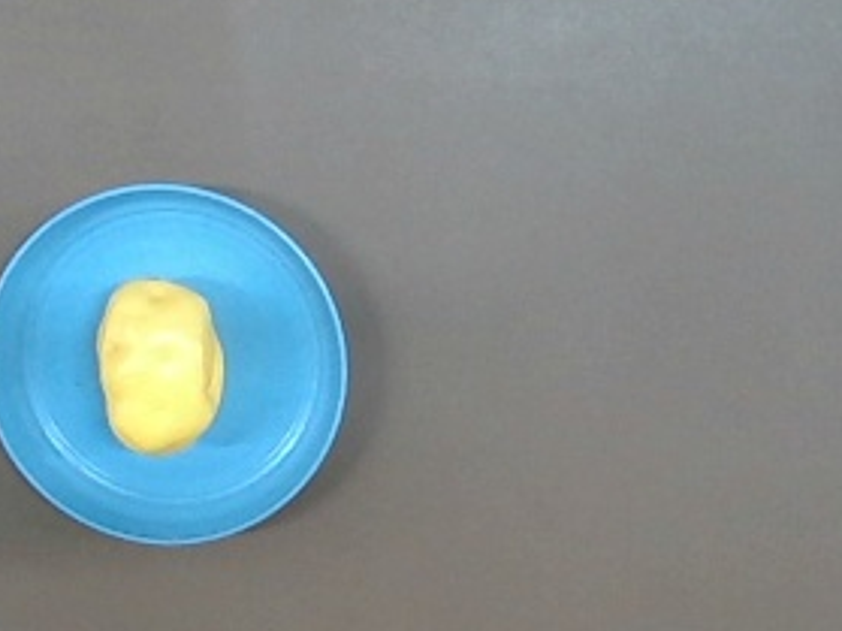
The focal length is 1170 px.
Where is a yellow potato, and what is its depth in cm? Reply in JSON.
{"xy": [161, 357], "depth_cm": 59.4}
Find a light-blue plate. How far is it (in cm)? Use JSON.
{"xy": [194, 237], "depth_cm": 62.8}
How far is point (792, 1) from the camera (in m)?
0.608
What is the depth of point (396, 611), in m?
0.674
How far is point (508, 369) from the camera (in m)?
0.646
